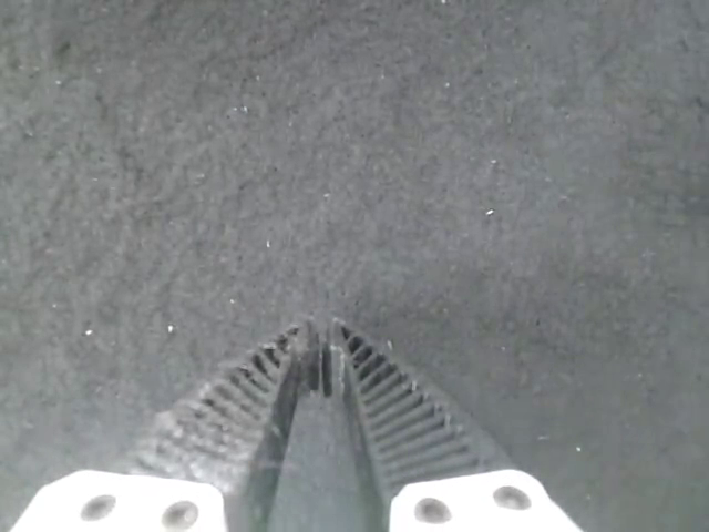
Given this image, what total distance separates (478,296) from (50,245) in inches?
5.05

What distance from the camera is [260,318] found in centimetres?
14.6

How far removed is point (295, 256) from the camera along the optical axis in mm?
145

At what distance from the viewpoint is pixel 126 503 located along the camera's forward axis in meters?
0.071

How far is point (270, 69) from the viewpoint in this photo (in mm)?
147

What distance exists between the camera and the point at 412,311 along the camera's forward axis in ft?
0.502

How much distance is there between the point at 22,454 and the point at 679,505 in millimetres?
197

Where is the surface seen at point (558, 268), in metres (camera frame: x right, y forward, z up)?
(0.065, 0.156, -0.003)

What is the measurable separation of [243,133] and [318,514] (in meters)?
0.115

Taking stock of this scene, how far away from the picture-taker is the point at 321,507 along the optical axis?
0.151m

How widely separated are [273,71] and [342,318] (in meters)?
0.076

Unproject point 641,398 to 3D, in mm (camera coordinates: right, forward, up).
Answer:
(90, 155, -43)

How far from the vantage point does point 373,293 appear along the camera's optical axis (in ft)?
0.492

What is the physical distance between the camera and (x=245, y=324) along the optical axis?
146 mm

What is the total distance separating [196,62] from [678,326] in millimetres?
166

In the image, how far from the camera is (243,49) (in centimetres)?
14.8

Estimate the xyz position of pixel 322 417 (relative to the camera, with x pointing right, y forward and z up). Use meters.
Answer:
(-0.007, 0.148, -0.047)

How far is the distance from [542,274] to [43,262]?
0.489ft
